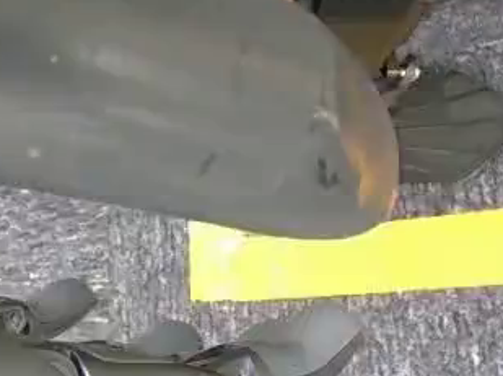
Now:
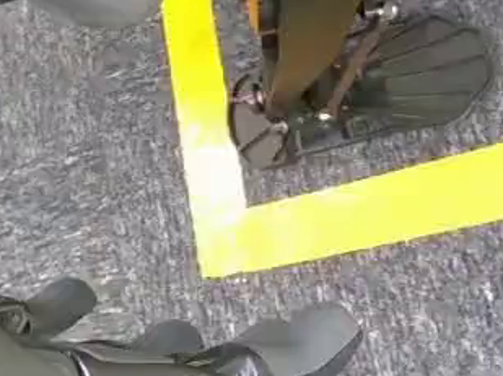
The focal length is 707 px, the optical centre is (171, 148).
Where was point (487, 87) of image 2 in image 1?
[500, 149]
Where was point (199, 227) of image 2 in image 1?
[194, 248]
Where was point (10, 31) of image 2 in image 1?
hidden
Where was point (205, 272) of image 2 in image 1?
[195, 295]
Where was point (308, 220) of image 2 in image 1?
[304, 258]
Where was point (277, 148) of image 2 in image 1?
hidden
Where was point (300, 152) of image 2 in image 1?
hidden
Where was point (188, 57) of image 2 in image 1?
hidden
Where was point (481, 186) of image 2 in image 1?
[481, 248]
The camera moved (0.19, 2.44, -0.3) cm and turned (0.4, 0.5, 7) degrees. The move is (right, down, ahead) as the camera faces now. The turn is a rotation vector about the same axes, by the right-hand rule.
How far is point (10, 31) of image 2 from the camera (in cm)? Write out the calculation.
In image 1: hidden, so can't triangulate
Estimated depth: about 92.5 cm
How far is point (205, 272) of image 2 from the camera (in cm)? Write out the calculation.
In image 1: (195, 295)
Lens distortion: small
With the camera's turn undone = (195, 295) rotated by (-0.4, -0.5, -7) degrees = (207, 296)
Parallax in y = 296 - 272 = 24 px
Pixels from centre = 296 - 148 = 148 px
Depth = (focal length * move down - pixels from centre * move ahead) / parallax = (707 * 2.44 - 148 * (-0.3)) / 24 = (1725.08 - (-44.4)) / 24 = 1769.48 / 24 = 73.7 cm
